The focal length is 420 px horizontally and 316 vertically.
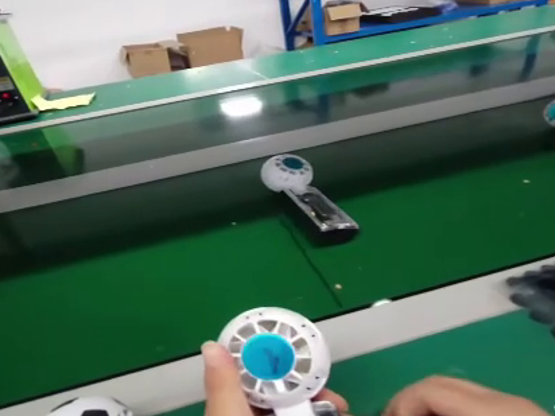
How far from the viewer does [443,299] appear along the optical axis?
0.399 metres

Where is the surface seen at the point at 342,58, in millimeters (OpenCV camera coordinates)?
(428, -1326, 2699)

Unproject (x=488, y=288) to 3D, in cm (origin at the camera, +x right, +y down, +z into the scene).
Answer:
(17.5, 8.4, 40.4)

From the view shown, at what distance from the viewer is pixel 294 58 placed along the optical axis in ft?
9.422

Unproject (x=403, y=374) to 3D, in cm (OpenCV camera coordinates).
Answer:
(8.7, 15.3, 34.9)

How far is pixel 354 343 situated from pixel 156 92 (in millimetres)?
1061

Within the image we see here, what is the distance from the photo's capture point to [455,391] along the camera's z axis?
268 mm

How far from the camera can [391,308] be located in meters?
0.400

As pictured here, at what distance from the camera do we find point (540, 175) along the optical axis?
1.863ft

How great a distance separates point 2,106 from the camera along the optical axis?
0.922 metres

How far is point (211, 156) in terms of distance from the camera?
0.656m

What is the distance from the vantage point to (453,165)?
601 mm

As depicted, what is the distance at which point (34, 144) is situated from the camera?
40.01 inches

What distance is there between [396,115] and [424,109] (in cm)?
5.1
